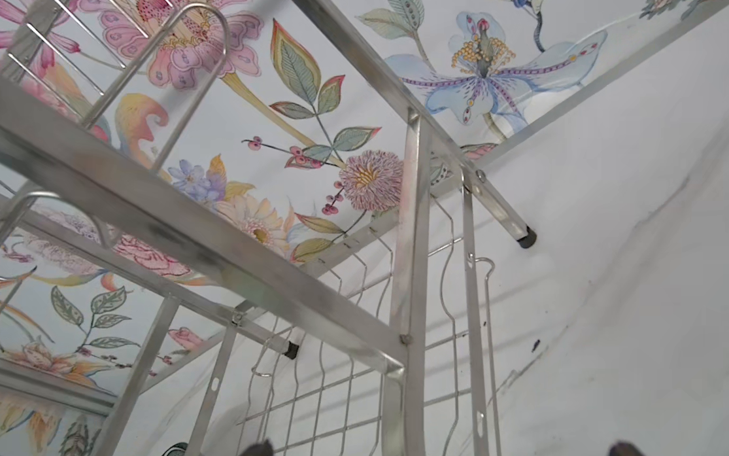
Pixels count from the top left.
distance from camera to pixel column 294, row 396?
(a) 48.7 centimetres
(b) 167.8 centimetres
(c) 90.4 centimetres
(a) 48.7 centimetres
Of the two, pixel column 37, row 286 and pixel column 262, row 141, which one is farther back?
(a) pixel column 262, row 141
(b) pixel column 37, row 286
(b) pixel column 37, row 286
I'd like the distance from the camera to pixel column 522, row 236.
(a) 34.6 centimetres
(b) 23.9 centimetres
(a) 34.6 centimetres
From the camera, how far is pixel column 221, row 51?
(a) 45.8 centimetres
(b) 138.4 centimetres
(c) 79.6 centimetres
(a) 45.8 centimetres
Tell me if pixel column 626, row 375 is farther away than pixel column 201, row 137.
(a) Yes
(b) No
(b) No
